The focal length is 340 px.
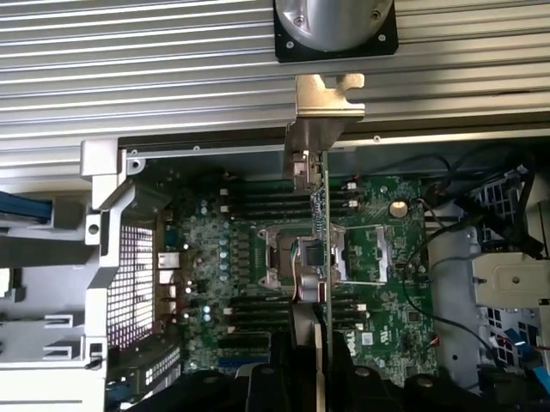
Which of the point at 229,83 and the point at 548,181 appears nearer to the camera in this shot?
the point at 548,181

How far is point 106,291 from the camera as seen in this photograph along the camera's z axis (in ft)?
0.826

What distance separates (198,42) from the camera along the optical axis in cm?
46.3

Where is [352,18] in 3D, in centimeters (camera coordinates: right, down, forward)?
(9.2, -22.5, 39.4)

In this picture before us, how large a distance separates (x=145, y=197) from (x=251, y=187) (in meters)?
0.133

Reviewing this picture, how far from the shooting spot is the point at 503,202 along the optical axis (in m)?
0.341

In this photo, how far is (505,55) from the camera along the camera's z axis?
0.424m

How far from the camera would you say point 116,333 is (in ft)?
0.887

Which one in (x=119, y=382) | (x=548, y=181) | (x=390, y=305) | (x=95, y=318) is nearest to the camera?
(x=95, y=318)

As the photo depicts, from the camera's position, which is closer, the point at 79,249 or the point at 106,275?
the point at 106,275

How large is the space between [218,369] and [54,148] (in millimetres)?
363

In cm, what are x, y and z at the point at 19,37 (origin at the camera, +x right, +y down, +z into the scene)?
(-36.9, -25.0, 48.5)

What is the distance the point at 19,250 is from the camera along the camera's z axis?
318 mm

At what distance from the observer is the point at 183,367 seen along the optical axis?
1.276ft

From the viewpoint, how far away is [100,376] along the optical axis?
0.245 m

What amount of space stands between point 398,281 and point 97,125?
0.434m

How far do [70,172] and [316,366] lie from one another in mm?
449
